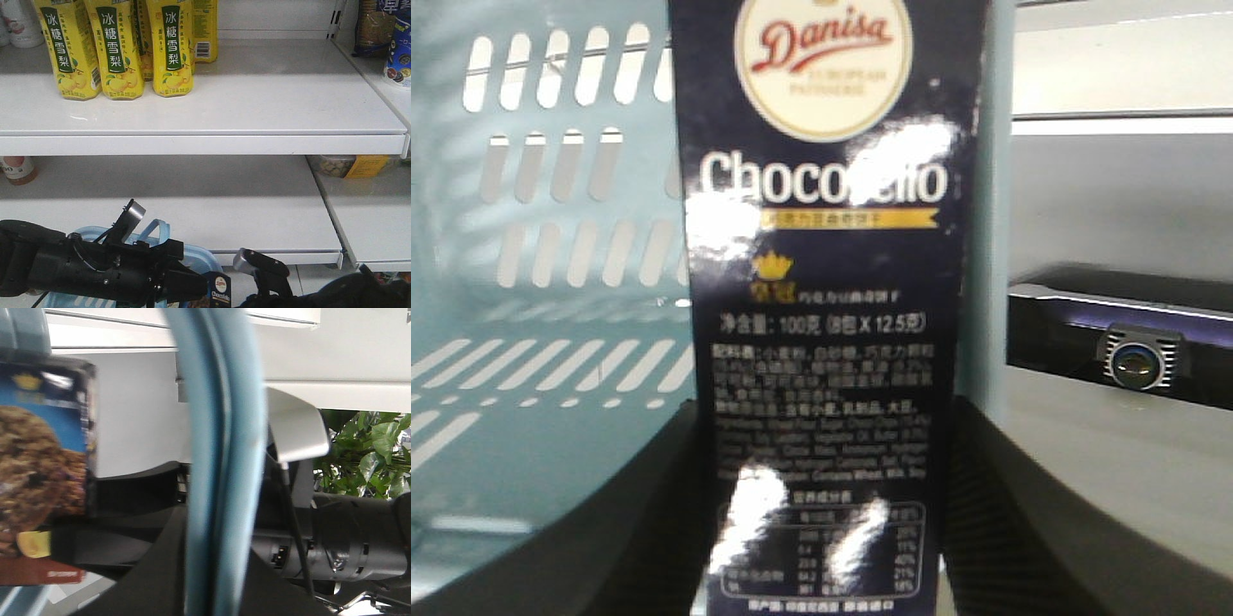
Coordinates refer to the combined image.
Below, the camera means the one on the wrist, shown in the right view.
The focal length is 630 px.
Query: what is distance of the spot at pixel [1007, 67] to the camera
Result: Somewhere near 103 millimetres.
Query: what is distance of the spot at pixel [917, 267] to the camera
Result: Somewhere near 93 millimetres.
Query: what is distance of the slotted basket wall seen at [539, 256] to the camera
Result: Somewhere near 300 millimetres.
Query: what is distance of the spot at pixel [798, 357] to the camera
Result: Somewhere near 95 millimetres.
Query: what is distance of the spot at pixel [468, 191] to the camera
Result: Somewhere near 298 millimetres.
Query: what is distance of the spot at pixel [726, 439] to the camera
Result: Somewhere near 101 millimetres.
